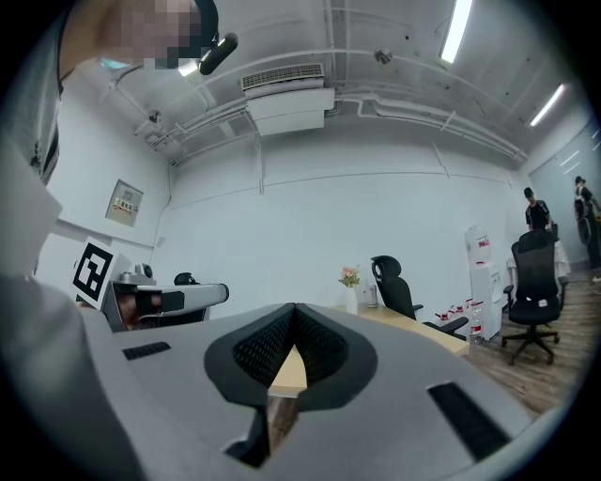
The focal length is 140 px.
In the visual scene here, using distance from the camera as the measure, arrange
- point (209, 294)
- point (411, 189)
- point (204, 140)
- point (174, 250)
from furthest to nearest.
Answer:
point (204, 140) → point (174, 250) → point (411, 189) → point (209, 294)

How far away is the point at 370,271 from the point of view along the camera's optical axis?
1267 mm

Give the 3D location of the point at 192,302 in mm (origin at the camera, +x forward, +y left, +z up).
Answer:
(124, 114, -72)

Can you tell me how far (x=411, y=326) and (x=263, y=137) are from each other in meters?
2.662

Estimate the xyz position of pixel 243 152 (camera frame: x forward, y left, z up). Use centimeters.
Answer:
(184.8, 81.0, 123.4)

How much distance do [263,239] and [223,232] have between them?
1.776ft

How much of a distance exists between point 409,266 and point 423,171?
1.314 m

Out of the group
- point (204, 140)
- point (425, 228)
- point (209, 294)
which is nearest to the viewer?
point (209, 294)

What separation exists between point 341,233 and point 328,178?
66.8cm

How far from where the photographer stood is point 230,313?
1338mm

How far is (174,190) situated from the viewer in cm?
192.8

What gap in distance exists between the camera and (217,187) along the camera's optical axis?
5.816 ft

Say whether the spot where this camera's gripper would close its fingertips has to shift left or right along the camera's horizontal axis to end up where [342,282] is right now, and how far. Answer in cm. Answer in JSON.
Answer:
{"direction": "right", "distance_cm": 29.8}

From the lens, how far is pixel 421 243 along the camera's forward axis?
4.095ft

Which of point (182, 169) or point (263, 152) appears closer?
point (263, 152)

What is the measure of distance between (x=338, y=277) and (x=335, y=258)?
0.182 metres

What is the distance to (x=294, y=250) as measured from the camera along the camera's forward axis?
1420 millimetres

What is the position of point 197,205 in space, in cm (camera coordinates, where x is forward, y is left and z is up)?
(175.9, 143.9, 44.1)

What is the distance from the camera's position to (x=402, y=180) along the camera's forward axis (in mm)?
1448

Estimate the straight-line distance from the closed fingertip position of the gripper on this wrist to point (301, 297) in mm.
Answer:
1304

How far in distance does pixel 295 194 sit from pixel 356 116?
5.415 feet

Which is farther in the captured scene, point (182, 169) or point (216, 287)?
point (182, 169)

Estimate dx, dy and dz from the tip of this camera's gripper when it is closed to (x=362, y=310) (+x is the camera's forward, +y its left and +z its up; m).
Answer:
(0.874, -0.501, -0.527)

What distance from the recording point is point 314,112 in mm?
1365

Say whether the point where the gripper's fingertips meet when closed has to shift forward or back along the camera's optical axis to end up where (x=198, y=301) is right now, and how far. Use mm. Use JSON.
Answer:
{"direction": "forward", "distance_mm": 23}

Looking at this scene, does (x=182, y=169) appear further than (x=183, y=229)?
Yes

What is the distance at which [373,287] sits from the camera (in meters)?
1.017
